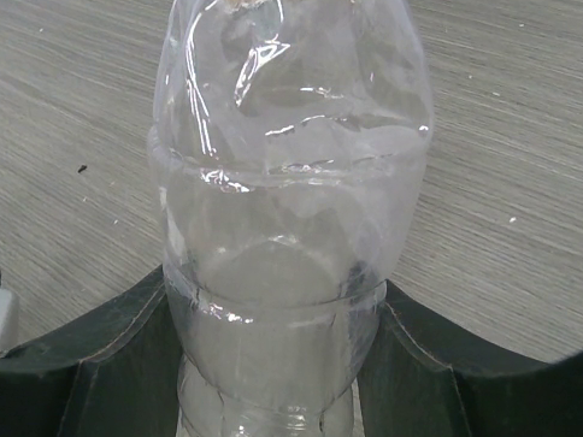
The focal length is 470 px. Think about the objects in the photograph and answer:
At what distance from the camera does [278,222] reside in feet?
0.33

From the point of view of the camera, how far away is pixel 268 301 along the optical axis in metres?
0.10

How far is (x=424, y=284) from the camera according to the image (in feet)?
0.85

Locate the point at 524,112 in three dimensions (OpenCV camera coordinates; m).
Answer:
(0.146, -0.066, 0.296)

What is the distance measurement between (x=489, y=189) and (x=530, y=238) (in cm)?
3.6

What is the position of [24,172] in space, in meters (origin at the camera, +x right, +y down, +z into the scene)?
(-0.204, -0.035, 0.353)

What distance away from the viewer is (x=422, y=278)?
0.26 metres

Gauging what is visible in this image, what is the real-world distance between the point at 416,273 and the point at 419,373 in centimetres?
19.4

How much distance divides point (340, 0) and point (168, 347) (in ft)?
0.30

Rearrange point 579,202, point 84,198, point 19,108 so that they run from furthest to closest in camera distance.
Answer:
point 19,108, point 84,198, point 579,202

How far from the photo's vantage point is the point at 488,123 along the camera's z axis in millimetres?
297

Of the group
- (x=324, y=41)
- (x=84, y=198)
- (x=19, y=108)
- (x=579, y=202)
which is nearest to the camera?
(x=324, y=41)

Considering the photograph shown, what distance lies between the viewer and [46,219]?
32.8cm

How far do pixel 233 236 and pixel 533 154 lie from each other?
0.24 metres

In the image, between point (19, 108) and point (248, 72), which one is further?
point (19, 108)

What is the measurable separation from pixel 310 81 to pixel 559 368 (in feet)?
0.26

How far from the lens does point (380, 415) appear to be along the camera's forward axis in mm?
106

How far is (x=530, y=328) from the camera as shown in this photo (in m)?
0.24

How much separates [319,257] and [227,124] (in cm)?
3.5

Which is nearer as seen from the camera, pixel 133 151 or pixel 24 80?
pixel 133 151

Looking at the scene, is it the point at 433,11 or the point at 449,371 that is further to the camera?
the point at 433,11

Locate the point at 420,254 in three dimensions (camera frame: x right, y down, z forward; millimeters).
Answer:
(73, 20, 268)

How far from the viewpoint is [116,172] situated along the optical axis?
1.101 ft
